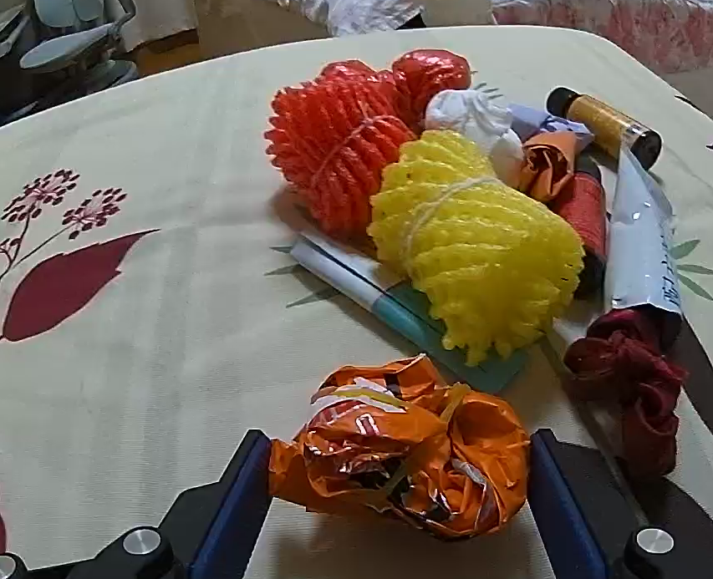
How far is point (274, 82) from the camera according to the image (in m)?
0.34

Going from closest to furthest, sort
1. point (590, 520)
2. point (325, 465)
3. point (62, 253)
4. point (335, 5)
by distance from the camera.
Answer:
point (590, 520) < point (325, 465) < point (62, 253) < point (335, 5)

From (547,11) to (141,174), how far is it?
66.1 centimetres

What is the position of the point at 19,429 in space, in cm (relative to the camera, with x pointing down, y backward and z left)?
(4.9, -15.5, 12.5)

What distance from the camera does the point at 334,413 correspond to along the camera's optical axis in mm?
102

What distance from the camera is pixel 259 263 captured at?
0.20 m

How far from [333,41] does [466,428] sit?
1.226 feet

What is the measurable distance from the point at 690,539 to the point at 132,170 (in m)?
0.31

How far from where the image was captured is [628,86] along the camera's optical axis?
0.31 metres

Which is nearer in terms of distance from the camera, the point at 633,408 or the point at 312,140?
the point at 633,408

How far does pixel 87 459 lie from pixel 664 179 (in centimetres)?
28.1

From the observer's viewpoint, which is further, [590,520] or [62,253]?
[62,253]

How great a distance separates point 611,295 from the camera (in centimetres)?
14.7

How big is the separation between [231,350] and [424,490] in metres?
0.10

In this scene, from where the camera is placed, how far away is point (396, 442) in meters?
0.10

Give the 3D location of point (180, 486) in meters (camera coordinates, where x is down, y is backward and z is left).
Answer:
(0.057, -0.137, 0.052)

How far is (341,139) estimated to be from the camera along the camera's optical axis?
18.1 centimetres

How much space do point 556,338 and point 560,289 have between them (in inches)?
1.01

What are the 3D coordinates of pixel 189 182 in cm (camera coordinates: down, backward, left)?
(-5.5, -25.3, 8.7)

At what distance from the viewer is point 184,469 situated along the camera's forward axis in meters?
0.14

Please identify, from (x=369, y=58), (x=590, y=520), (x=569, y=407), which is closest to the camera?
(x=590, y=520)

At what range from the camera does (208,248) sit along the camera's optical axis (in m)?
0.21

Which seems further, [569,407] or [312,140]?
[312,140]
